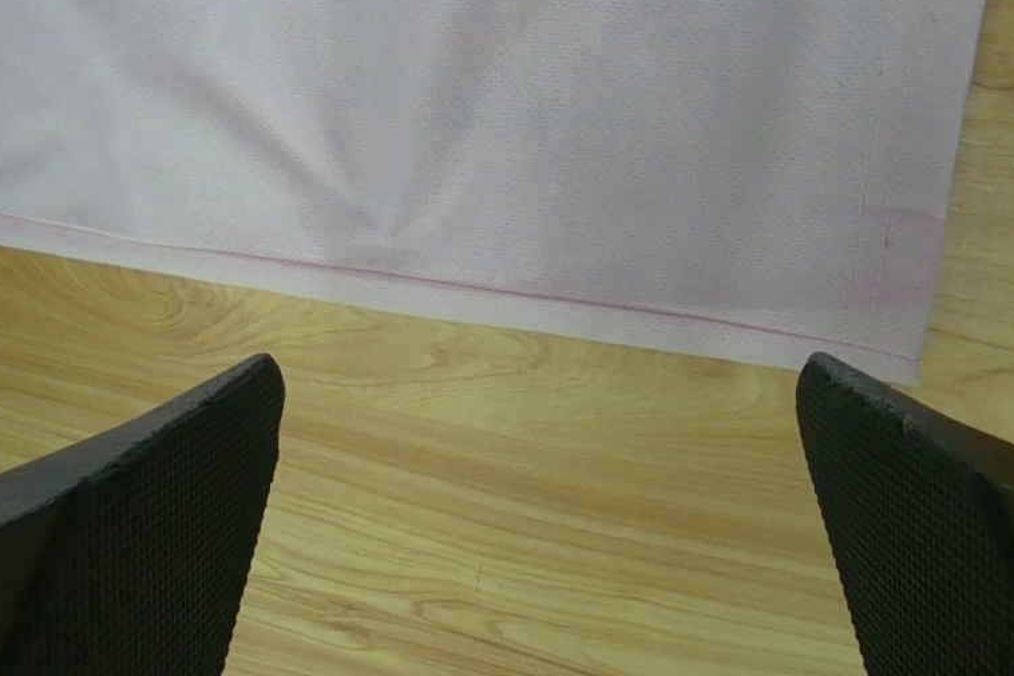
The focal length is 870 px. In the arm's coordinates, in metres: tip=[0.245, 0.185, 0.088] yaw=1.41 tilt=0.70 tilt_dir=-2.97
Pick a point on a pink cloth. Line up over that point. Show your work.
Pink cloth: at (467, 52)
Where the gripper would land: (628, 266)
Gap right in the image ≈ -0.042 m
Gap up in the image ≈ 0.054 m
Image right, in the arm's axes = (cos(yaw), sin(yaw)) = (cos(1.41), sin(1.41)) = (0.160, 0.987)
Image up, in the arm's axes = (-sin(yaw), cos(yaw)) = (-0.987, 0.160)
Move = gap right × image right + gap up × image up = -0.042 × (0.160, 0.987) + 0.054 × (-0.987, 0.160) = (-0.060, -0.033) m
New position = tip + move = (0.245, 0.185) + (-0.060, -0.033) = (0.185, 0.152) m
Length of the move = √((-0.060)² + (-0.033)²) = 0.068 m
Lined up before the move (within 0.02 m)? 0.068 ≥ 0.02, so no
